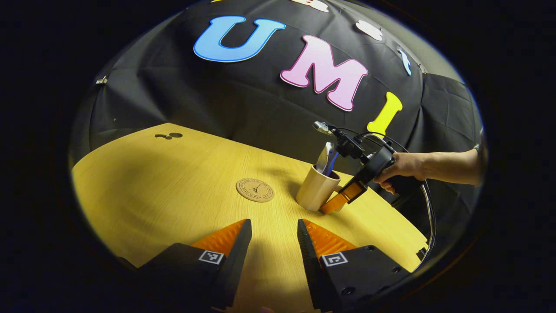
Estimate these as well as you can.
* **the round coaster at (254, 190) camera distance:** 0.300 meters.
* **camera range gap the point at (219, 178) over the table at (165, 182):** 0.096 meters.
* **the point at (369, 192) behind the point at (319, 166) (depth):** 0.303 meters.
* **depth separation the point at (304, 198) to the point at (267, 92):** 0.150 meters.
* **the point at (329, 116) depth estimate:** 0.534 meters.
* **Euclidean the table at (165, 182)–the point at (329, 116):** 0.604 meters.
